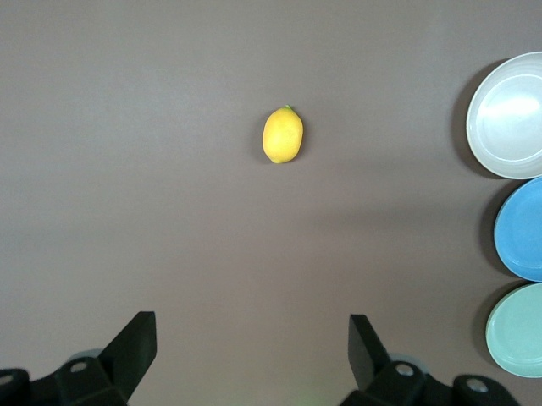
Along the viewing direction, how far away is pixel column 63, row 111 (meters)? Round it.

0.55

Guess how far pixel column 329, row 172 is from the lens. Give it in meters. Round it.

0.57

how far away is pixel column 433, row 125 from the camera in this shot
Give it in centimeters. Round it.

55

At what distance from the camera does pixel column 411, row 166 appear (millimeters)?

564

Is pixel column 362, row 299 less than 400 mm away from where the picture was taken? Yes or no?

No

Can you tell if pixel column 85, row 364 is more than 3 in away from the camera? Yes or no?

Yes

